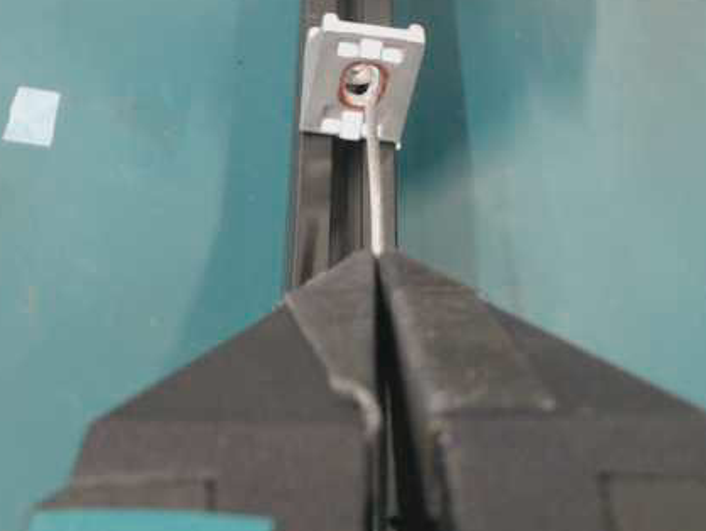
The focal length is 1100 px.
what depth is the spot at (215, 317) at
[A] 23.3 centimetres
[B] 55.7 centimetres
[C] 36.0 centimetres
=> A
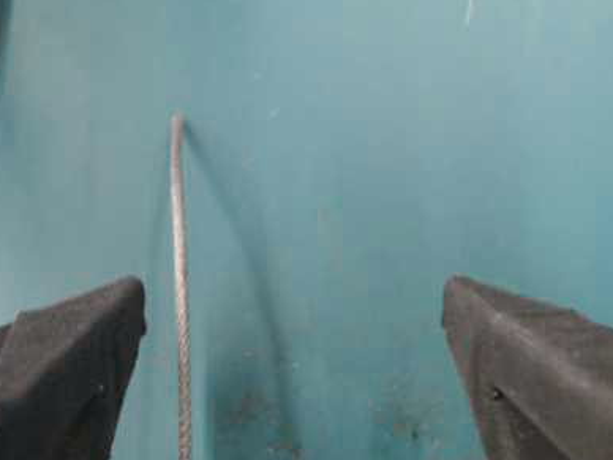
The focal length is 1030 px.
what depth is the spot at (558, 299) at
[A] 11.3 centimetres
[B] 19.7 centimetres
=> B
